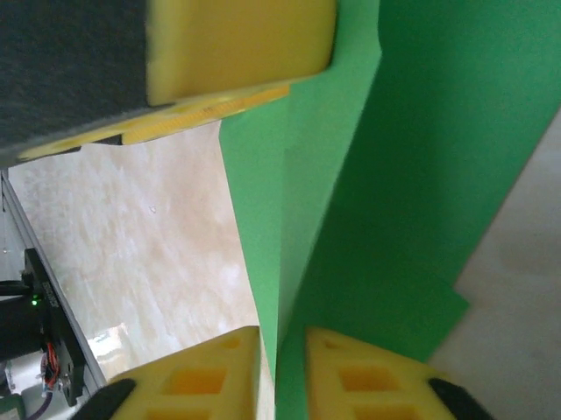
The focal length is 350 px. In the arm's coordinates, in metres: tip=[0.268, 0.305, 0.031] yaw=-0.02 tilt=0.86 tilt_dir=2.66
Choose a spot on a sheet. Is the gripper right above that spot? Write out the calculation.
Sheet: at (421, 175)
Where the gripper would land: (292, 339)
Gap right in the picture ≈ 0.028 m
Gap up in the picture ≈ 0.046 m
Picture right, in the arm's axes = (cos(yaw), sin(yaw)) = (cos(-0.02), sin(-0.02)) = (1.000, -0.020)
Picture up, in the arm's axes = (-sin(yaw), cos(yaw)) = (0.020, 1.000)
Move = gap right × picture right + gap up × picture up = 0.028 × (1.000, -0.020) + 0.046 × (0.020, 1.000) = (0.029, 0.045) m
Target = tip + move = (0.268, 0.305) + (0.029, 0.045) = (0.297, 0.350) m
Distance to move = √(0.029² + 0.045²) = 0.054 m
Lined up (within 0.02 m)? 0.054 ≥ 0.02, so no
